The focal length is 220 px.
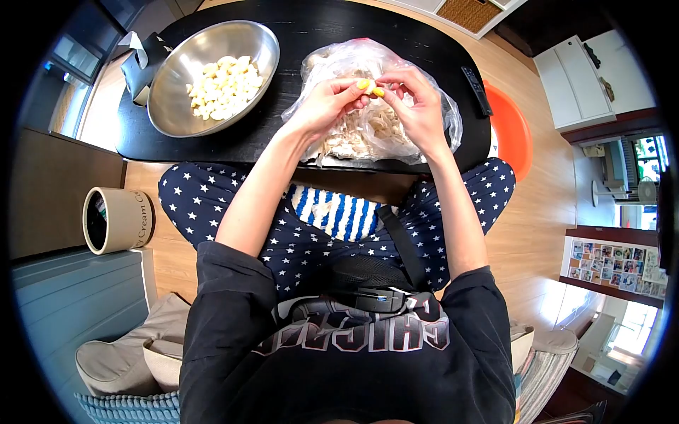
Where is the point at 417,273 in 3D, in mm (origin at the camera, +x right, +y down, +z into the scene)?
(154, 110, 417)

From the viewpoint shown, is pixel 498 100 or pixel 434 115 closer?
pixel 434 115

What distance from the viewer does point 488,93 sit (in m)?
0.57

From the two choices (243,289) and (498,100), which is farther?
(498,100)

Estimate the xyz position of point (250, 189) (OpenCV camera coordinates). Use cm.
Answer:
(-11.7, -4.0, 26.1)

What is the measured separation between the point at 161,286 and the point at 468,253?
109.5 centimetres

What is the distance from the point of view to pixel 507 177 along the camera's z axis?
347 mm

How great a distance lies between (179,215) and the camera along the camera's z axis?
263 mm

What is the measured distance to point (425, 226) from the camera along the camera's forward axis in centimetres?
41.1

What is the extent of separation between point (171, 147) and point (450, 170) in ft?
1.61

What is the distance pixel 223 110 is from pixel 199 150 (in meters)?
0.09

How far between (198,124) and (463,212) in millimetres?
479

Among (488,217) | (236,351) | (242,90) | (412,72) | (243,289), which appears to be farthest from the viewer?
(488,217)

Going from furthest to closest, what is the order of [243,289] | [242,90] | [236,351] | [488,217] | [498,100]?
[498,100]
[488,217]
[242,90]
[243,289]
[236,351]

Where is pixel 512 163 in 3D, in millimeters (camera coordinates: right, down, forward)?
(615, -206, 584)

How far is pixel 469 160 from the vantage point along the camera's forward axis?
417 millimetres

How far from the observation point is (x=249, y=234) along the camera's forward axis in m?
0.27

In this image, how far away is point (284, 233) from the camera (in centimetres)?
37.5

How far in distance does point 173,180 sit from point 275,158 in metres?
0.18

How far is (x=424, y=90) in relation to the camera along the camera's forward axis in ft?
0.69

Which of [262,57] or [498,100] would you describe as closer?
[262,57]

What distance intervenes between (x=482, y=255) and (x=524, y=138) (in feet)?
2.13

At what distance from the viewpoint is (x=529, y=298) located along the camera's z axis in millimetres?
968
